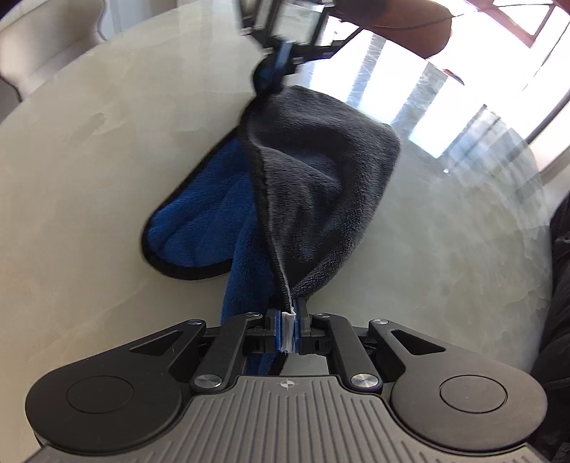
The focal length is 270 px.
Prompt: the depth at pixel x=213, y=89? (Unit: m) No need to be exact. Reply in plain English.
Response: Pixel x=213, y=89 has a depth from the camera of 0.24 m.

Prompt: Range to pixel x=317, y=228? (Unit: m) No need to be exact. Reply in plain English.
Response: The range from the camera to pixel x=317, y=228 is 0.15 m.

Prompt: Who's closer to the camera, pixel x=340, y=43 or pixel x=126, y=248? Reply in plain English.
Response: Of pixel x=340, y=43 and pixel x=126, y=248, nearest the camera position is pixel x=126, y=248.

Prompt: Which one is more in the foreground, pixel x=304, y=293 or pixel x=89, y=113? Reply in plain English.
Response: Out of pixel x=304, y=293 and pixel x=89, y=113, closest to the camera is pixel x=304, y=293.

Prompt: Report the depth value at pixel x=218, y=324. (Unit: m) No need to be exact. Reply in plain English.
Response: Relative to the camera, pixel x=218, y=324 sits at a depth of 0.15 m.

Prompt: How far do you reckon pixel x=213, y=89 is from pixel x=340, y=43? (Unit: m) No need to be exact. Reply in plain English.
Response: Pixel x=213, y=89 and pixel x=340, y=43 are 0.14 m apart.

